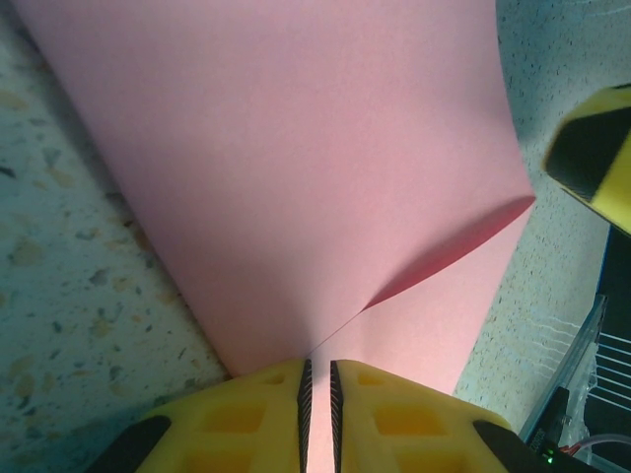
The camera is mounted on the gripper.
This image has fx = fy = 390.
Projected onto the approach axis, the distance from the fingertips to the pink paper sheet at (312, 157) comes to 15 millimeters.
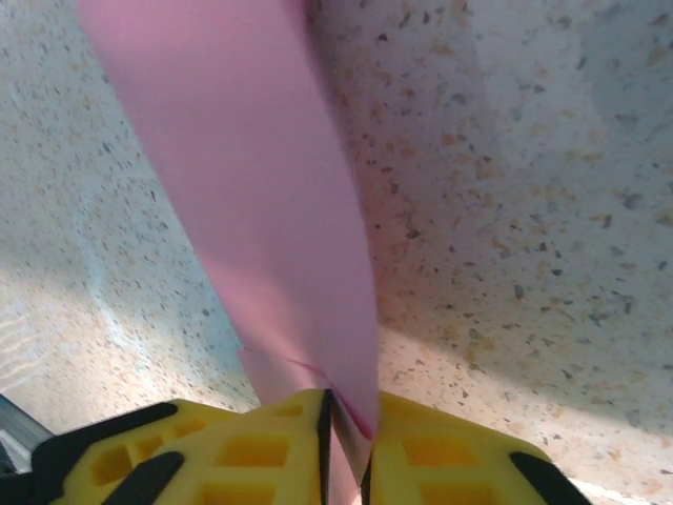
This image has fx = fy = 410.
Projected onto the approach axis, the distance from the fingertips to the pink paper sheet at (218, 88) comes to 46 millimeters.
